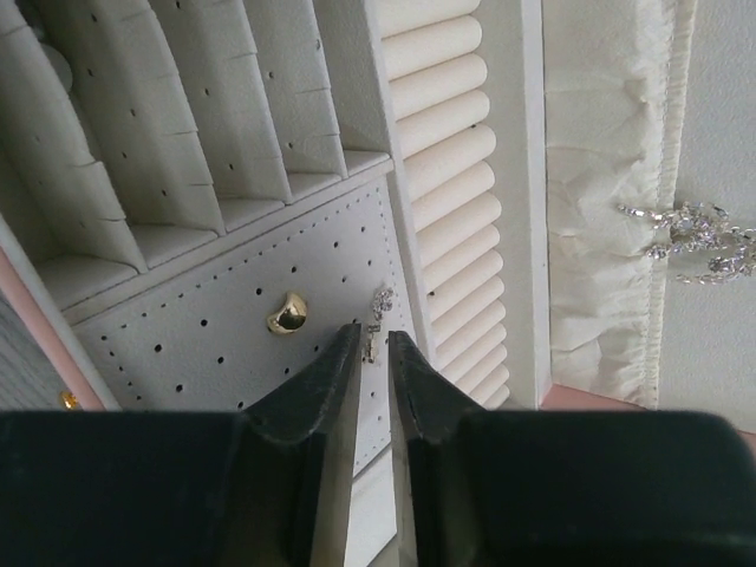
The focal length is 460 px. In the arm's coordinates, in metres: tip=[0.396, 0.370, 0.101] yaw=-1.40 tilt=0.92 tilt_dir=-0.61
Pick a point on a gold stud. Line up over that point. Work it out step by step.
Gold stud: at (287, 312)
Spot straight below the gripper: (357, 332)
Gap right in the picture ≈ -0.029 m
Gap up in the picture ≈ 0.015 m
Picture right, in the arm's axes = (cos(yaw), sin(yaw)) = (cos(-1.40), sin(-1.40)) = (0.170, -0.985)
Picture up, in the arm's axes = (-sin(yaw), cos(yaw)) = (0.985, 0.170)
Move = gap right · picture right + gap up · picture up = -0.029 · (0.170, -0.985) + 0.015 · (0.985, 0.170) = (0.010, 0.031) m
Goal = tip + move = (0.396, 0.370) + (0.010, 0.031) = (0.406, 0.401) m
Length of the move = √(0.010² + 0.031²) = 0.033 m
Lined up to begin with (within 0.02 m)? 0.033 ≥ 0.02, so no
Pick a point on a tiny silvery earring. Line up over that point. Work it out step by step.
Tiny silvery earring: at (379, 310)
Spot straight below the gripper: (357, 332)
Gap right in the picture ≈ 0.011 m
Gap up in the picture ≈ 0.005 m
Picture right, in the arm's axes = (cos(yaw), sin(yaw)) = (cos(-1.40), sin(-1.40)) = (0.170, -0.985)
Picture up, in the arm's axes = (-sin(yaw), cos(yaw)) = (0.985, 0.170)
Move = gap right · picture right + gap up · picture up = 0.011 · (0.170, -0.985) + 0.005 · (0.985, 0.170) = (0.007, -0.010) m
Goal = tip + move = (0.396, 0.370) + (0.007, -0.010) = (0.403, 0.360) m
Length of the move = √(0.007² + (-0.010)²) = 0.012 m
Lined up to begin with (within 0.02 m)? 0.012 < 0.02, so yes
